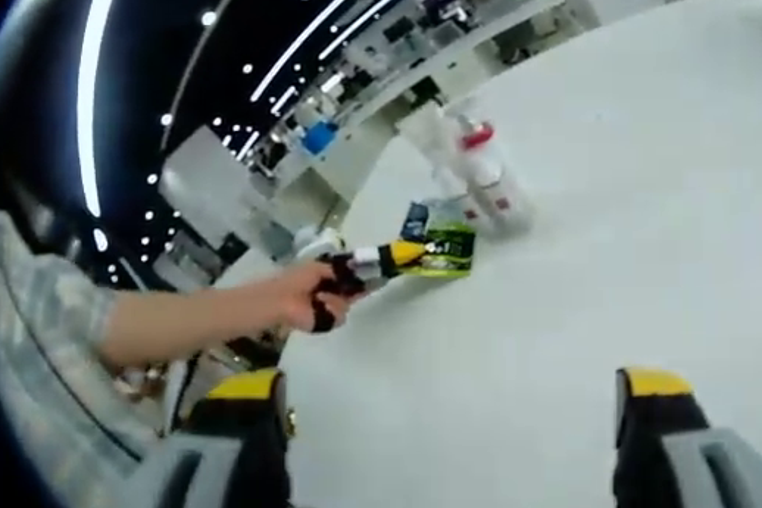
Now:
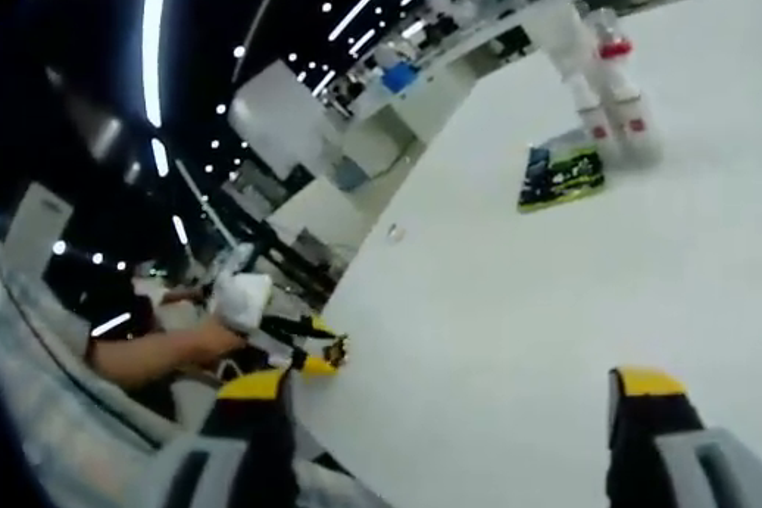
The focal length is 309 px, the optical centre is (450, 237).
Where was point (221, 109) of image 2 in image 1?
[152, 179]
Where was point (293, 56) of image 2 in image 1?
[218, 120]
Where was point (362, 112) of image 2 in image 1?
[286, 176]
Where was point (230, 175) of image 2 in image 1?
[165, 247]
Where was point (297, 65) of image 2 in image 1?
[222, 129]
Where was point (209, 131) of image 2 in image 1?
[143, 202]
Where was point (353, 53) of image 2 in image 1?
[275, 112]
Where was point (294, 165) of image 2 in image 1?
[226, 234]
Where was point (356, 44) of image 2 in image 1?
[278, 103]
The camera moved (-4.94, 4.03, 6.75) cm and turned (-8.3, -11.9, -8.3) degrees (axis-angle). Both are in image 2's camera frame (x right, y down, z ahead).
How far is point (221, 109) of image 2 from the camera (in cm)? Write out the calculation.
In image 1: (152, 179)
Lens distortion: too large to triangulate
Depth ≈ 350.2 cm
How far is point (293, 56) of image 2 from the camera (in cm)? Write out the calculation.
In image 1: (218, 120)
Lens distortion: too large to triangulate
Depth ≈ 415.0 cm
